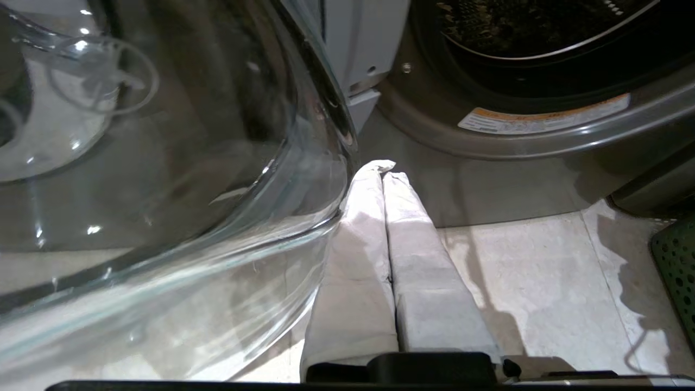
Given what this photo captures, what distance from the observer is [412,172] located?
57.7 cm

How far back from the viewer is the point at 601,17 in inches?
20.01

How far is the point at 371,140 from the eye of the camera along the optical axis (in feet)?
1.635
